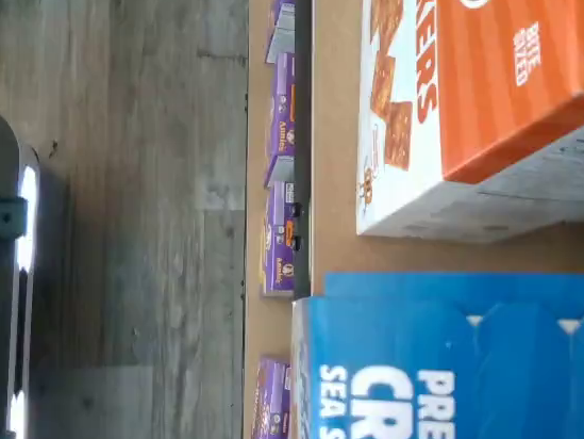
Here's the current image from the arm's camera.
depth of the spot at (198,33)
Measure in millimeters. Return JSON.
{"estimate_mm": 1102}
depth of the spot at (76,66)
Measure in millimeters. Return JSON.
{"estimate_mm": 1065}
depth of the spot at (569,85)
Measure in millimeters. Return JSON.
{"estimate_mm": 136}
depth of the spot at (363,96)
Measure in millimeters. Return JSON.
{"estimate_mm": 337}
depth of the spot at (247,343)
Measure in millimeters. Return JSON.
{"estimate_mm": 958}
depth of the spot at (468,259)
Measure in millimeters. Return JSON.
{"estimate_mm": 342}
